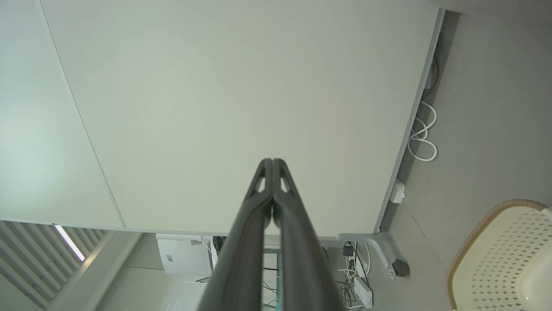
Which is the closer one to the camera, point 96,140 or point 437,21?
point 437,21

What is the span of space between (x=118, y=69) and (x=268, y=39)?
458mm

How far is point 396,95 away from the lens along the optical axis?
67.8 centimetres

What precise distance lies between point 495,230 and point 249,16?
738mm

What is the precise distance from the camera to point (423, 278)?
730mm

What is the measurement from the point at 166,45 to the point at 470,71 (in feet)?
2.820

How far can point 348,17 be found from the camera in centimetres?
58.1

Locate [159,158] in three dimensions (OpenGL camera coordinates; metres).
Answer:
(-0.434, -0.020, -0.778)

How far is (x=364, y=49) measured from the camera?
0.617 meters

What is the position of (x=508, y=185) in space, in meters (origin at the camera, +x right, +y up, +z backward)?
(0.532, -0.076, -0.451)

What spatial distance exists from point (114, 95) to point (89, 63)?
107mm

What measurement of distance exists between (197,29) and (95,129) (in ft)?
1.652

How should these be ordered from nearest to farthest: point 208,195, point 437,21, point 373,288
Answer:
point 437,21 < point 208,195 < point 373,288

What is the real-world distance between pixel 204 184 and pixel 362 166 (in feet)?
2.052

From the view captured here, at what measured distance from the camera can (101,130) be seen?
70.9cm

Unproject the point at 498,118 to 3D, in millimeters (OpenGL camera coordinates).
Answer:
(537, 83, -480)

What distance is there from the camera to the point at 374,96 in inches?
26.81

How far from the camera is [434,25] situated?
0.583m

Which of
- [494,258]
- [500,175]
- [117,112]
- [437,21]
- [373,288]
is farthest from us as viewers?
[373,288]

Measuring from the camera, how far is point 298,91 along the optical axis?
0.677 m

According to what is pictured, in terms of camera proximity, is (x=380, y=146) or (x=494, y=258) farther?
(x=380, y=146)

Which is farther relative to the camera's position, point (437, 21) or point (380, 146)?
point (380, 146)

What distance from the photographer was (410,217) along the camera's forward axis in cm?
82.2
